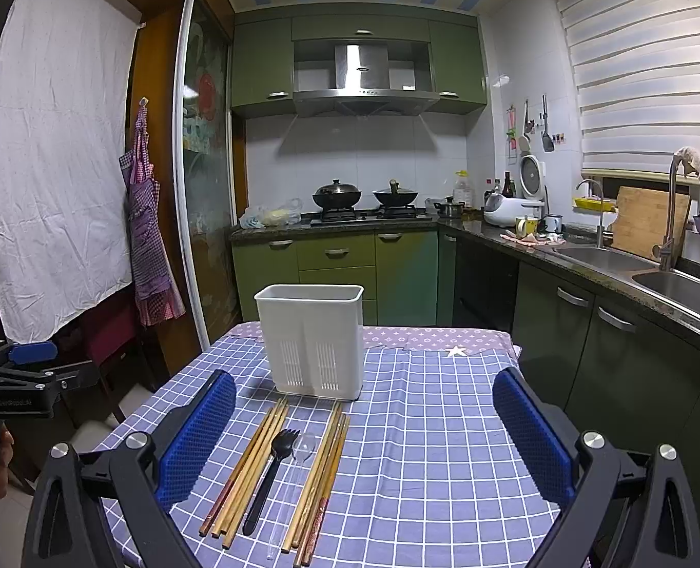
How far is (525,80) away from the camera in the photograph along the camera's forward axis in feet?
4.708

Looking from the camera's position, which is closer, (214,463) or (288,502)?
(288,502)

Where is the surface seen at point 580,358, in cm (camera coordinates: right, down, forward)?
(64.8, 20.9, 69.8)

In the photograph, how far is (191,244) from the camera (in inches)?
52.39

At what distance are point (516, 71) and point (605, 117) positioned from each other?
31.17 inches

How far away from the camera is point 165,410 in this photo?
1.334 ft

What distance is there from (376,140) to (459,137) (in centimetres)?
67.8

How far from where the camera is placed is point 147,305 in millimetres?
1273

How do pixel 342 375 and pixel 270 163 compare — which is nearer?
pixel 342 375

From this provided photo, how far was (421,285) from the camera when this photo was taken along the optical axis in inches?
78.28

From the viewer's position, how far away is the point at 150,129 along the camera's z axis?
111.1cm

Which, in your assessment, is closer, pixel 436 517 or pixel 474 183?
pixel 436 517

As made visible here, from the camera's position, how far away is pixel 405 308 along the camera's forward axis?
203.7cm

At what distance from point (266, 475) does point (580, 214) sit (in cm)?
165.6

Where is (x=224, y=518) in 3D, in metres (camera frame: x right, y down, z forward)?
(-0.131, 0.238, 0.237)

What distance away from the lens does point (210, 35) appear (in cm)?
127.7

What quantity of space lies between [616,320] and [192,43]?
2.027m
